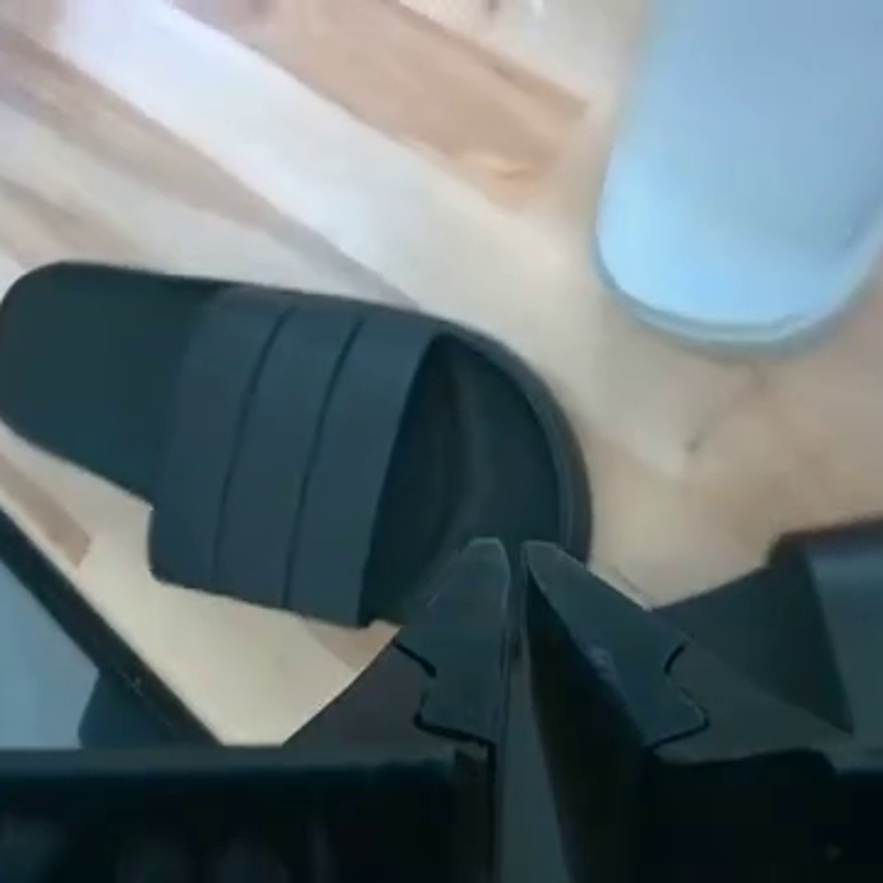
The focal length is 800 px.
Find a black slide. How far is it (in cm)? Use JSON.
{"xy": [337, 437], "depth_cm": 23.9}
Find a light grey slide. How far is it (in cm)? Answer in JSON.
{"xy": [793, 96], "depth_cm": 23.2}
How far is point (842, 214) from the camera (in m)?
0.225
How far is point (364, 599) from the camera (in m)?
0.243
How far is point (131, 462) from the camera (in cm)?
29.7
